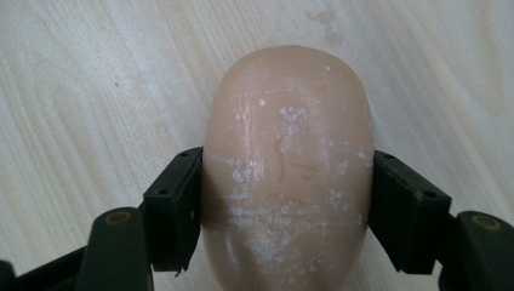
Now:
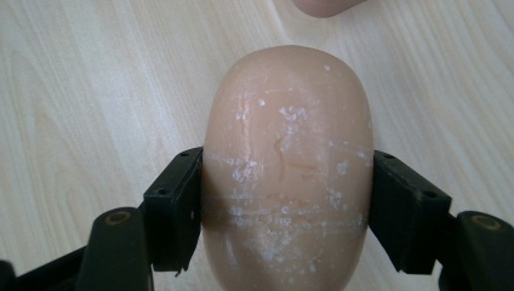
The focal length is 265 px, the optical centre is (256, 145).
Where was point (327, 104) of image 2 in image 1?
moved
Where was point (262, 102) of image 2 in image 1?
moved
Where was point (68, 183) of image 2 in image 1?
[53, 81]
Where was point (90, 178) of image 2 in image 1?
[84, 73]
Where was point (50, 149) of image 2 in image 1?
[20, 34]
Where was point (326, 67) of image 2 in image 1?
moved
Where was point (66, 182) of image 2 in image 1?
[50, 80]
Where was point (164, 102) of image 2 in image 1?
out of view
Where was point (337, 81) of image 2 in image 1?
moved
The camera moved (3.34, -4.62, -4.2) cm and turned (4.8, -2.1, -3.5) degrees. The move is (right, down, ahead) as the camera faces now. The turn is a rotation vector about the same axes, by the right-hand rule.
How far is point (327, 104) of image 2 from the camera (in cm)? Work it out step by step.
In image 1: it moved, so can't triangulate
Depth ≈ 7.5 cm
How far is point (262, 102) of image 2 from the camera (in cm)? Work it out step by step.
In image 1: it moved, so can't triangulate
Depth ≈ 7.4 cm
